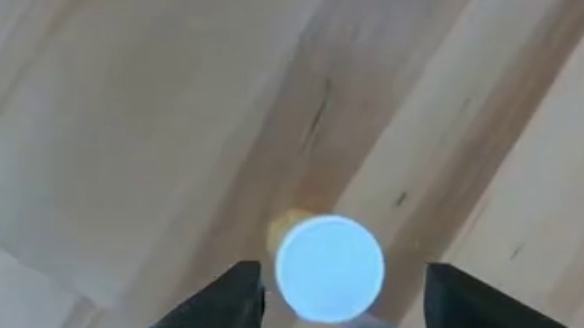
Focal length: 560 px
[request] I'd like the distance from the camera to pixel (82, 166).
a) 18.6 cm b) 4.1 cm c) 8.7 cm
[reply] a
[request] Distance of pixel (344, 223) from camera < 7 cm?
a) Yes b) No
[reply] b
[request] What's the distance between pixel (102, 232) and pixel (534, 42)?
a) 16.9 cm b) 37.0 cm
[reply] a
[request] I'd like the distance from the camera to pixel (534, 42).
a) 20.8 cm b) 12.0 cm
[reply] a
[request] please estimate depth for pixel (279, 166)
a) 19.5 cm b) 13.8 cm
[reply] a
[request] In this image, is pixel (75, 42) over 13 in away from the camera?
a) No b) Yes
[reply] a
